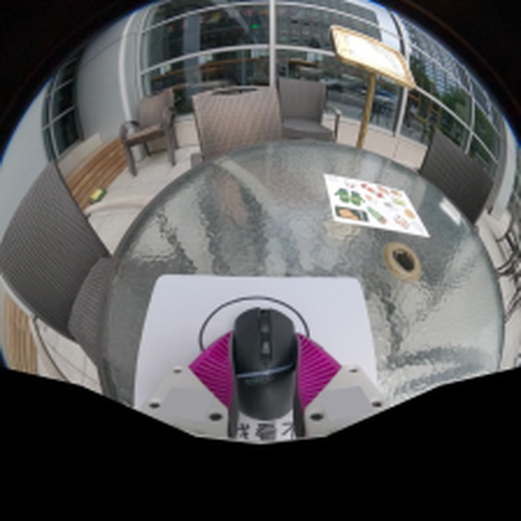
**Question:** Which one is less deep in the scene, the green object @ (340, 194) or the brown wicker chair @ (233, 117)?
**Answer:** green object

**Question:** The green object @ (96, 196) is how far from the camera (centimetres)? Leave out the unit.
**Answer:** 168.9

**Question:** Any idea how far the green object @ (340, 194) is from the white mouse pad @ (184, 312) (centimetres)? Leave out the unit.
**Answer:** 33.8

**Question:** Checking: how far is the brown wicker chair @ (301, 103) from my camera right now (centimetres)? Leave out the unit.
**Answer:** 168.4

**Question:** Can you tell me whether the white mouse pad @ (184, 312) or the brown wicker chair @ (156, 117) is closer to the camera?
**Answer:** white mouse pad

